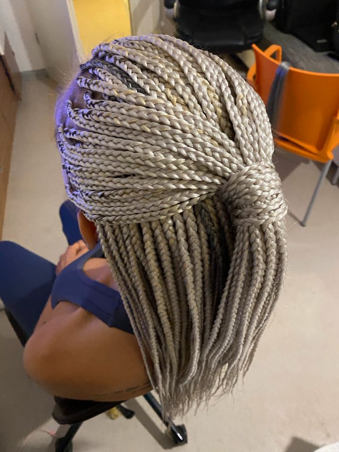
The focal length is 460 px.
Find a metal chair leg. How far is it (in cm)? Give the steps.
Position in the image: (316, 191)
Endpoints: (302, 225), (329, 160)
Size in the image = √((329 − 302)² + (225 − 160)²) = 70 px
Physical size ≈ 24.0 cm
Depth = focal length × physical size / size in the image = 460 × 24.0 / 70 = 157.7 cm
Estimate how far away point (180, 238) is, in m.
0.617
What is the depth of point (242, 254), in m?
0.617
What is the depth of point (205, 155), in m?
0.581
